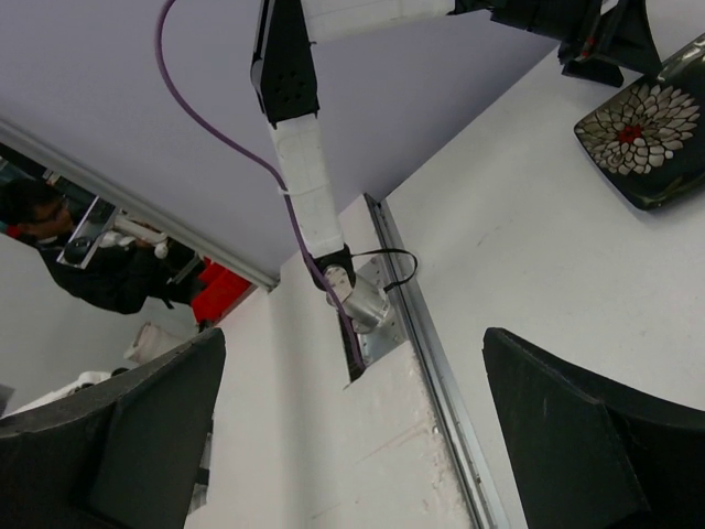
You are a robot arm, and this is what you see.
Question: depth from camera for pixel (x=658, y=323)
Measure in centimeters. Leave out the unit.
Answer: 42.4

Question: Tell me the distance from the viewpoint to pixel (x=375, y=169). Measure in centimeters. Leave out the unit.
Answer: 88.2

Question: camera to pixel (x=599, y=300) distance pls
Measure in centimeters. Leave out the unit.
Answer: 47.5

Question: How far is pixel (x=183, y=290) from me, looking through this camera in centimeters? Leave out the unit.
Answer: 171.5

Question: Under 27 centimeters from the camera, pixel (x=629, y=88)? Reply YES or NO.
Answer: NO

